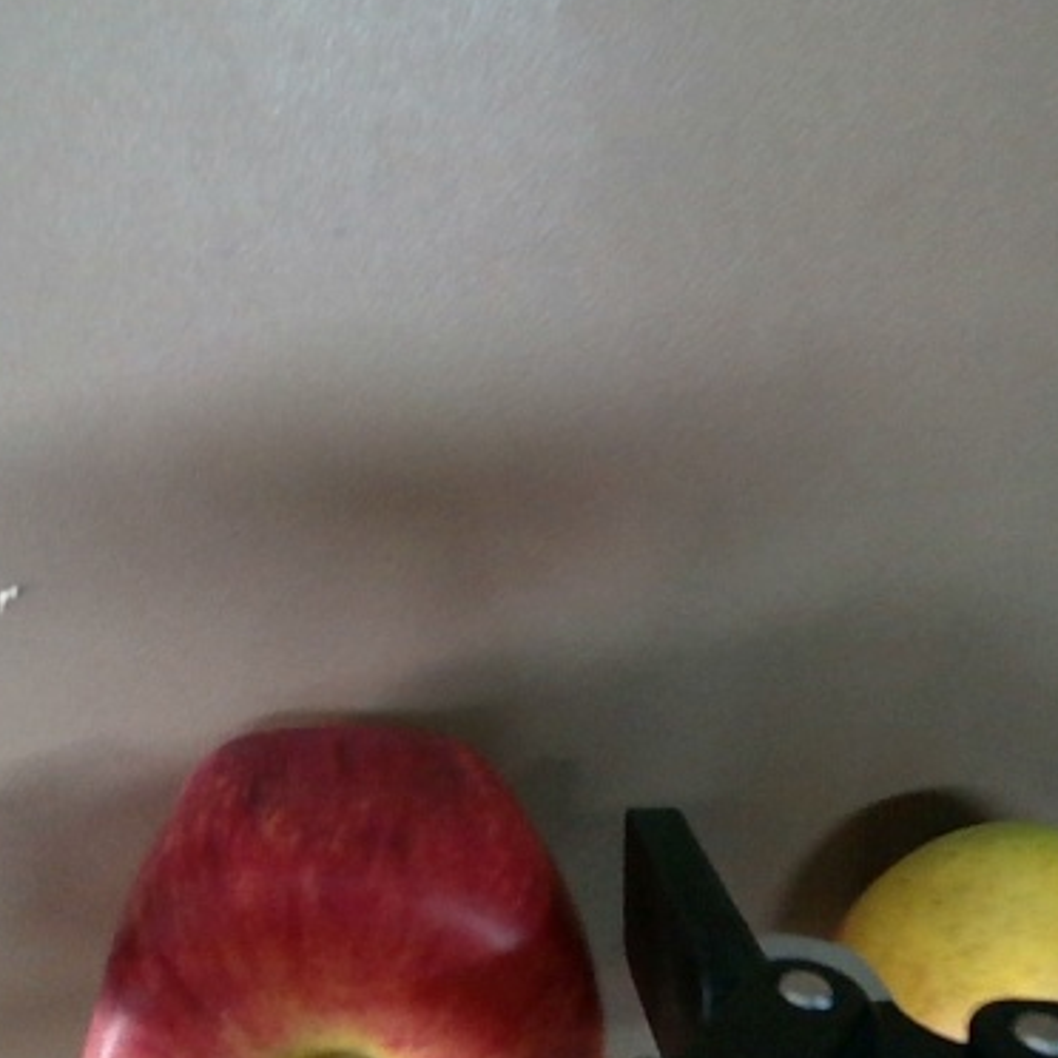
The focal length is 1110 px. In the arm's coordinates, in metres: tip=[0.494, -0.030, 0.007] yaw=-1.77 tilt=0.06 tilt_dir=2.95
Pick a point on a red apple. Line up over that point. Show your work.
Red apple: at (342, 911)
Where the gripper would land: (306, 838)
Error right in the picture ≈ 0.007 m
Error up in the picture ≈ 0.012 m (measured in the arm's xy plane; from this camera angle, the point appears below the landing spot)
Picture right, in the arm's axes = (cos(yaw), sin(yaw)) = (cos(-1.77), sin(-1.77)) = (-0.198, -0.980)
Picture up, in the arm's axes = (-sin(yaw), cos(yaw)) = (0.980, -0.198)
Move = error right · picture right + error up · picture up = 0.007 · (-0.198, -0.980) + 0.012 · (0.980, -0.198) = (0.010, -0.009) m
Target = tip + move = (0.494, -0.030) + (0.010, -0.009) = (0.504, -0.039) m
Length of the move = √(0.010² + (-0.009)²) = 0.013 m
Already lined up (within 0.02 m)? 0.013 < 0.02, so yes
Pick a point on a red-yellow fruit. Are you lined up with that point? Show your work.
Red-yellow fruit: at (1050, 954)
Where the gripper would land: (306, 838)
Error right in the picture ≈ 0.101 m
Error up in the picture ≈ -0.008 m
Picture right, in the arm's axes = (cos(yaw), sin(yaw)) = (cos(-1.77), sin(-1.77)) = (-0.198, -0.980)
Picture up, in the arm's axes = (-sin(yaw), cos(yaw)) = (0.980, -0.198)
Move = error right · picture right + error up · picture up = 0.101 · (-0.198, -0.980) + (-0.008) · (0.980, -0.198) = (-0.028, -0.097) m
Target = tip + move = (0.494, -0.030) + (-0.028, -0.097) = (0.466, -0.127) m
Length of the move = √((-0.028)² + (-0.097)²) = 0.101 m
Lined up (within 0.02 m)? 0.101 ≥ 0.02, so no
